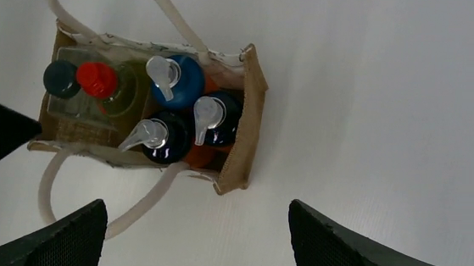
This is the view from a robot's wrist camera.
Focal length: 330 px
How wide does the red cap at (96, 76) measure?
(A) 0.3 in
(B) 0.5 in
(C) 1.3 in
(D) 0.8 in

(C)

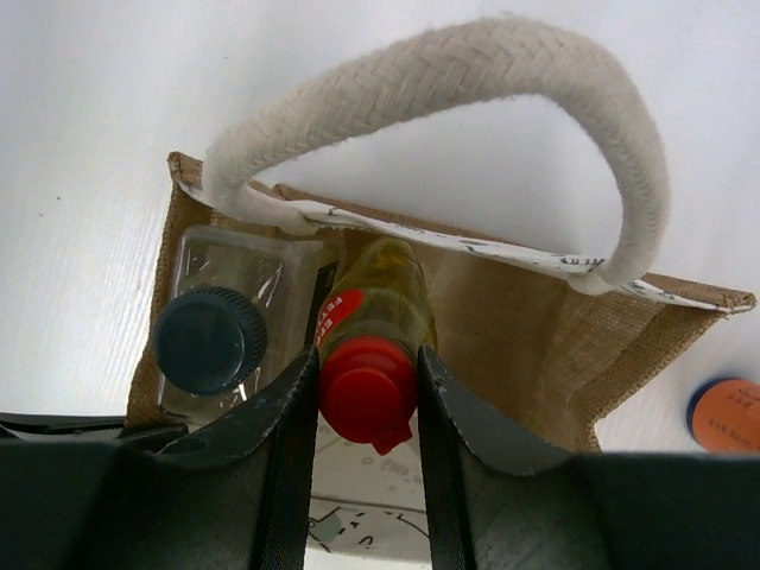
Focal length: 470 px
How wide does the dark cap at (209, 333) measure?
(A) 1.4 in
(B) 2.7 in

(A)

